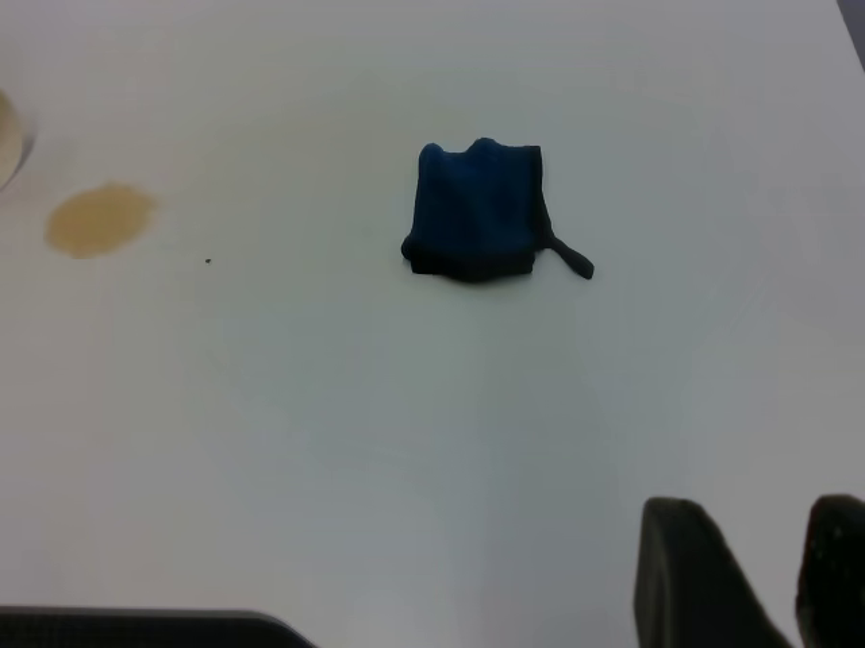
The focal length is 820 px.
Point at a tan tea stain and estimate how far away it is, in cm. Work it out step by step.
Pixel: (100, 219)
Endpoints: (47, 240), (154, 201)
Size in the image = √((154 - 47)² + (240 - 201)²) = 114 px
Real size ≈ 8.1 cm
Depth = focal length · real size / size in the image = 820 · 8.1 / 114 = 58.3 cm
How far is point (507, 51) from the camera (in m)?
0.707
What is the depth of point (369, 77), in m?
0.692
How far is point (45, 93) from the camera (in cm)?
68.7
